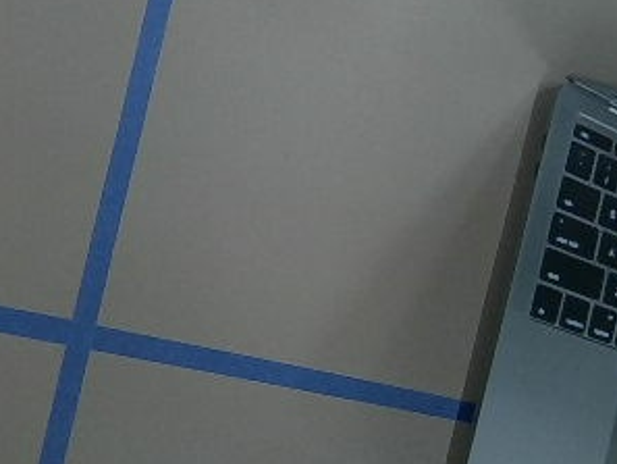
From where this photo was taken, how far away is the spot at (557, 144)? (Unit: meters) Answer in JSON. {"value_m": 0.489}
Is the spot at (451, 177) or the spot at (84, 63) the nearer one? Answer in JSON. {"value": "spot at (84, 63)"}
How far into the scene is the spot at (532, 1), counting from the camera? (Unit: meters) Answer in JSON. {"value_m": 0.487}
